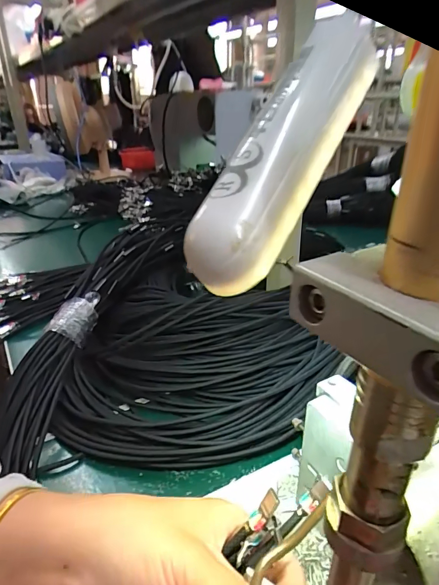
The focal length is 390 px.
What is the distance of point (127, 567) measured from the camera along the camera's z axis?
0.15m

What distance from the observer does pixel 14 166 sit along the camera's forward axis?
1.26m

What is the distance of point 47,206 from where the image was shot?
128.7 centimetres

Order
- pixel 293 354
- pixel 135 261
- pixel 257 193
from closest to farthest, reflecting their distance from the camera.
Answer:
pixel 257 193 → pixel 293 354 → pixel 135 261

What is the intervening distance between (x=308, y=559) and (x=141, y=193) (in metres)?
0.75

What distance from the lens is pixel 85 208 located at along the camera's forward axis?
1.01 meters

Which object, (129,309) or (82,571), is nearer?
(82,571)

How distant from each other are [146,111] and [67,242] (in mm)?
602

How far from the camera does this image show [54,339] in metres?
0.36

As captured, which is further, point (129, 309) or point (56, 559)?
point (129, 309)

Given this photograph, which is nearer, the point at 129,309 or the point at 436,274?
the point at 436,274

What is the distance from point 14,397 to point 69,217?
734mm

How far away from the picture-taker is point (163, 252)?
0.46 meters

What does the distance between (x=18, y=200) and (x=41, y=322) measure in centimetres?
75.2

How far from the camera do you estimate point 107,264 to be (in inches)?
17.32

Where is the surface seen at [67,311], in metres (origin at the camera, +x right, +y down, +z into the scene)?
(-0.150, 0.019, 0.387)

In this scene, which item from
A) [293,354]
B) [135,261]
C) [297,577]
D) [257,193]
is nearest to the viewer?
[257,193]

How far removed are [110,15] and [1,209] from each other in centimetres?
56.8

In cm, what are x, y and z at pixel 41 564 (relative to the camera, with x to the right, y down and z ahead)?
(-7.4, 11.3, 16.4)

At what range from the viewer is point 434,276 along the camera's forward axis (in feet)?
0.23

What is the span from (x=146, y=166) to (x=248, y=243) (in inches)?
65.80

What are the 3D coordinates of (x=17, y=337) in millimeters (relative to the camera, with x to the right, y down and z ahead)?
(-240, 54, 468)

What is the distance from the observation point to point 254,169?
9.4 centimetres
